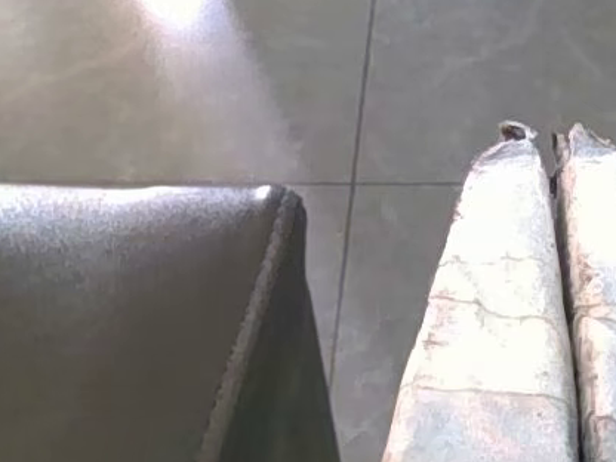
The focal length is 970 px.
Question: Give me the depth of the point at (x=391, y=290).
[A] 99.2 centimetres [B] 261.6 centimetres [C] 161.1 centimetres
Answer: [A]

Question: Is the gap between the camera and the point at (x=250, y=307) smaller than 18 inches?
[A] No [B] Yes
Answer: [B]

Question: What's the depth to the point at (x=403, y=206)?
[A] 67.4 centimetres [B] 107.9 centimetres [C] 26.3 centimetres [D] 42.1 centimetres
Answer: [B]

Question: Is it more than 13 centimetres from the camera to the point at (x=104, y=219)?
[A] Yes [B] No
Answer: [A]

